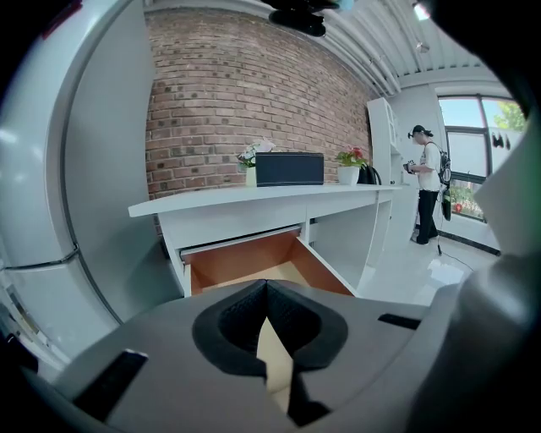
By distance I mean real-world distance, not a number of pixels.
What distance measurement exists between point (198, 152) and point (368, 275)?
161.5cm

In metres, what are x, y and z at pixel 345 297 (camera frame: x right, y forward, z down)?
(0.047, 0.071, 0.053)

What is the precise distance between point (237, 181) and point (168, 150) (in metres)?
0.463

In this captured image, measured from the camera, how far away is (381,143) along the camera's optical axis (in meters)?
1.365

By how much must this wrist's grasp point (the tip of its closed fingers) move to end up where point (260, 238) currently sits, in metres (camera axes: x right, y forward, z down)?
(-0.037, 0.183, -0.006)

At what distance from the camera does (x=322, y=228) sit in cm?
102.0

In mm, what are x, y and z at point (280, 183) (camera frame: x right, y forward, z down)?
(21, 388, -103)

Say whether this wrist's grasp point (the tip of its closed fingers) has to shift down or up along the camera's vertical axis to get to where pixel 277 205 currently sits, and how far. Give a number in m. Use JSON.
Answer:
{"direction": "up", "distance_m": 0.082}

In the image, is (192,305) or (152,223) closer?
(192,305)

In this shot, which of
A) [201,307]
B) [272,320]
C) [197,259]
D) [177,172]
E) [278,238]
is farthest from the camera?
[177,172]

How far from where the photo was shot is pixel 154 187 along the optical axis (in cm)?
58.4

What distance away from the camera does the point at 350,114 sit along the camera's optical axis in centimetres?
123.6

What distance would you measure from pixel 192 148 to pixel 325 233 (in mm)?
1107

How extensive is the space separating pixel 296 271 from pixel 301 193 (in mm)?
231

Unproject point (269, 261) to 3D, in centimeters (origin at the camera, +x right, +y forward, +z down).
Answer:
(-1.2, 34.3, 12.2)

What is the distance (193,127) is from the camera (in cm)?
60.4

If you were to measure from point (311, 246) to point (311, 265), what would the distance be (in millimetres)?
907

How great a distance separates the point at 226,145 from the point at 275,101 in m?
0.535

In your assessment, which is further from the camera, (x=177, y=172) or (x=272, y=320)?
(x=177, y=172)

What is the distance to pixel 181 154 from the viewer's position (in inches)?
24.18

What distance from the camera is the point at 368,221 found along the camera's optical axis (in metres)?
0.673

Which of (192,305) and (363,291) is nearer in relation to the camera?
(192,305)

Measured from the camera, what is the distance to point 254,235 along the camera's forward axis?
292 millimetres

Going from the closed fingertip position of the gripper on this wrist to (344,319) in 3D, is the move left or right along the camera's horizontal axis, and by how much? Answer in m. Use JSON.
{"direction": "right", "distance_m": 0.027}

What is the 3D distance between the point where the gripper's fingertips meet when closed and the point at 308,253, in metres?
0.226

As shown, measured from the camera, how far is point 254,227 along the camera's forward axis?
279 millimetres

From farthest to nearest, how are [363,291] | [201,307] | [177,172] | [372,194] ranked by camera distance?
1. [363,291]
2. [177,172]
3. [372,194]
4. [201,307]
